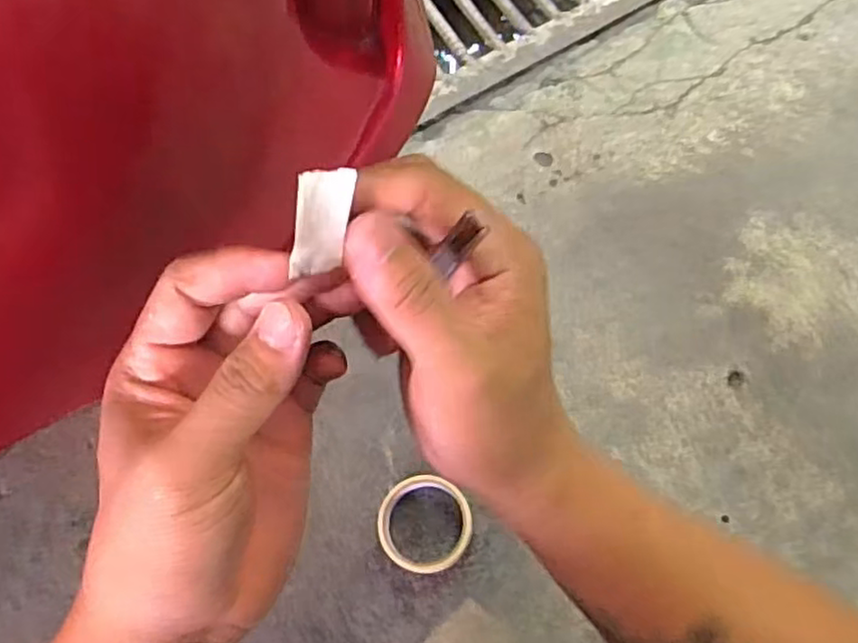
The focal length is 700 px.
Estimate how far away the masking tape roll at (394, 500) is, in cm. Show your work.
Edge pixels: (424, 474), (424, 575)
Actual size: about 10.0 cm
Size in pixels = 575 - 474 = 101 px
Depth = focal length * actual size / size in pixels = 700 * 10.0 / 101 = 69.3 cm
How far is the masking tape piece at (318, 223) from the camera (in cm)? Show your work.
Edge pixels: (327, 170), (315, 275)
Actual size: about 3.5 cm
Size in pixels = sqrt((327 - 315)^2 + (275 - 170)^2) = 106 px
Depth = focal length * actual size / size in pixels = 700 * 3.5 / 106 = 23.1 cm
